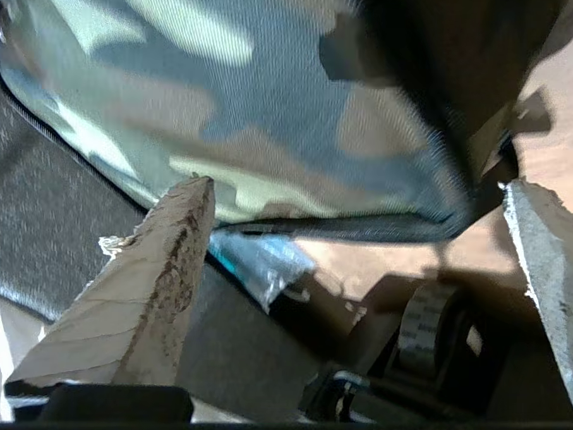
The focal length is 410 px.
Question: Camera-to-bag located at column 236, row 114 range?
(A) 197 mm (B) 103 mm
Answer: A

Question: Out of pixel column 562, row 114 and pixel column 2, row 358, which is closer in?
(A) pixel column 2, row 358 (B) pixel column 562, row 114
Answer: B

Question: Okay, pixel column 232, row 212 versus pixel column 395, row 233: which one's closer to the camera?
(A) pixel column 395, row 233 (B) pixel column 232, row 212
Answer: A

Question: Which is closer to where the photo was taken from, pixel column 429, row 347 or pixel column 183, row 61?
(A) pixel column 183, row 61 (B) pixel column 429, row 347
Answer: A

